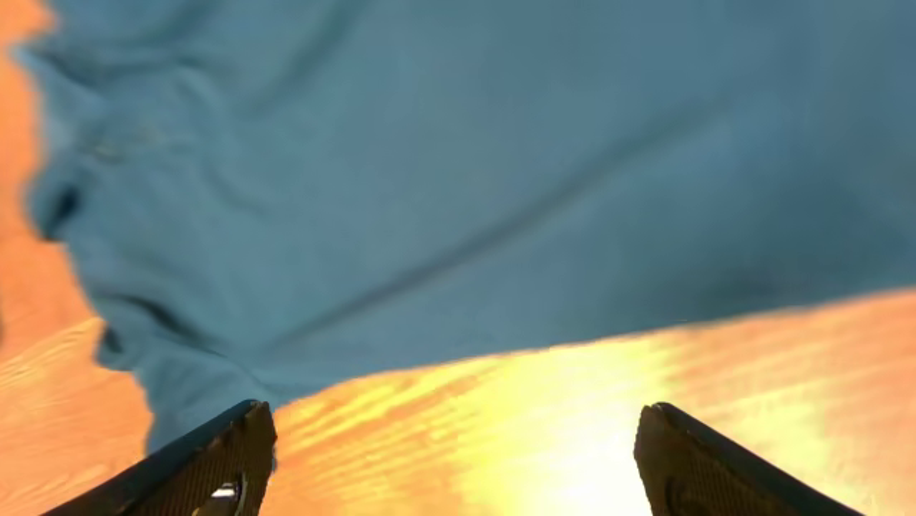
Q1. The cloth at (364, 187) sits on which side of the fingers, left or right?
Options: right | left
A1. left

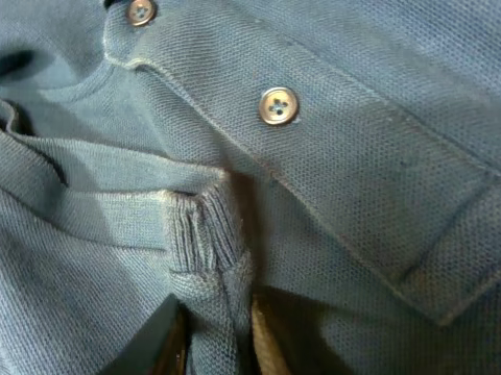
Q2. The shirt fabric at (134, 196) sits on which side of the fingers, left or right?
Options: right | left
A2. left

